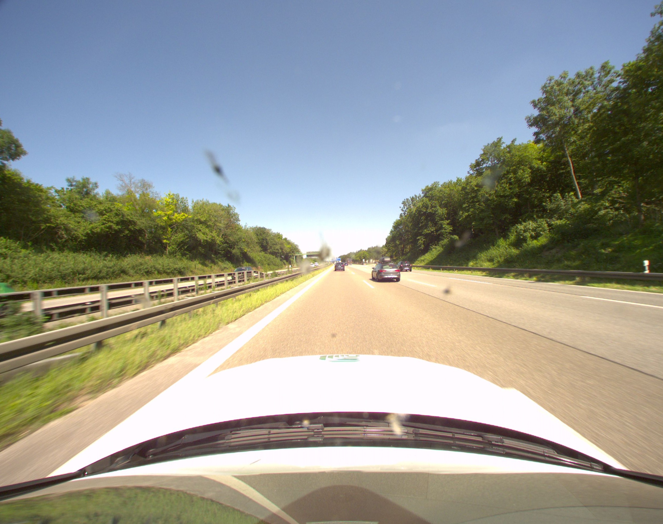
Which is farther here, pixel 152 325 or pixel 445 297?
pixel 445 297

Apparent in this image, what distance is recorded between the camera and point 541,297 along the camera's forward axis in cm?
953

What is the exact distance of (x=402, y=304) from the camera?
858 cm

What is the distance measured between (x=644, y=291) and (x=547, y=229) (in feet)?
57.5

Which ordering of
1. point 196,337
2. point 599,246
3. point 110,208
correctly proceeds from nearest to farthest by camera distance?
1. point 196,337
2. point 599,246
3. point 110,208

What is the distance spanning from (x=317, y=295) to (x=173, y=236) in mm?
45359

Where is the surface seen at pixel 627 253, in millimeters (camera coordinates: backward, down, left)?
(-15891, -411, -18631)

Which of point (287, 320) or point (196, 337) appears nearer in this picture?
point (196, 337)

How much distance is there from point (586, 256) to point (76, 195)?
5224 cm

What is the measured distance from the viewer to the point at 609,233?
1907 centimetres

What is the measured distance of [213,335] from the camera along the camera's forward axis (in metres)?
5.19

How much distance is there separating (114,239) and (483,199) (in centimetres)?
5120

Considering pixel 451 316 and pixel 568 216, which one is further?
pixel 568 216

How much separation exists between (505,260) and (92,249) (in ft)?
163

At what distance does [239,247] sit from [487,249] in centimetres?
5478

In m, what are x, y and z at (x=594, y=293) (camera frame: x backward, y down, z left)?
(-10.19, 1.35, -10.60)

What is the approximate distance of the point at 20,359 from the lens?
265cm

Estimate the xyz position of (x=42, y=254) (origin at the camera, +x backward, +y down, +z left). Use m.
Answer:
(-24.96, -0.56, 29.51)

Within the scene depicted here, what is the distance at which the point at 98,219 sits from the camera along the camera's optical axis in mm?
30527

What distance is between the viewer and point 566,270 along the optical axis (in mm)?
18502

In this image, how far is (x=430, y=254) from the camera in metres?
53.9

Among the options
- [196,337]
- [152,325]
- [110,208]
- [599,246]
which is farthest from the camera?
[110,208]

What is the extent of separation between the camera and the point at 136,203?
35.9 meters
